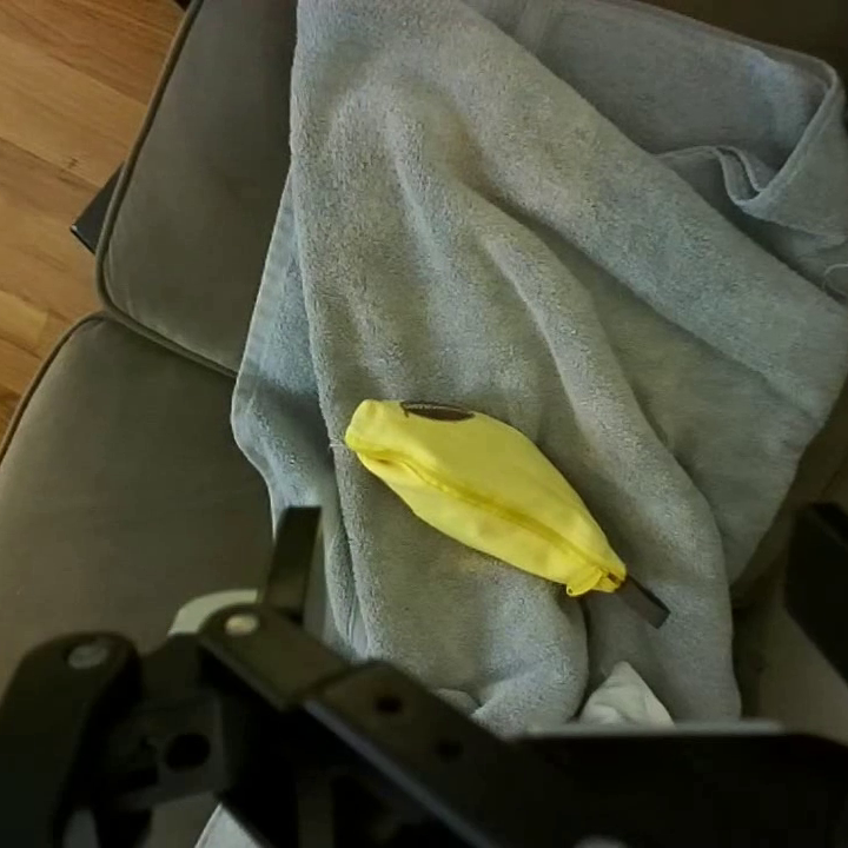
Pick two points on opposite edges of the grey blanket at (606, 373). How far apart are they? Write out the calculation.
True size ≈ 38.8 cm
Endpoints: (254, 314), (827, 410)
Size in pixels = sqrt((827 - 254)^2 + (410 - 314)^2) = 581 px
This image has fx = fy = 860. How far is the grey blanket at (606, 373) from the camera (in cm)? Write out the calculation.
Distance from the camera = focal length * true size / size in pixels = 860 * 38.8 / 581 = 57.4 cm
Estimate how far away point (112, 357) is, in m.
0.663
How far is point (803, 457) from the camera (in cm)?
61.2
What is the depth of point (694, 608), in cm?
57.2
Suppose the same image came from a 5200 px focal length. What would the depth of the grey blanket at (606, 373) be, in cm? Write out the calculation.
Distance from the camera = focal length * true size / size in pixels = 5200 * 38.8 / 581 = 347.3 cm
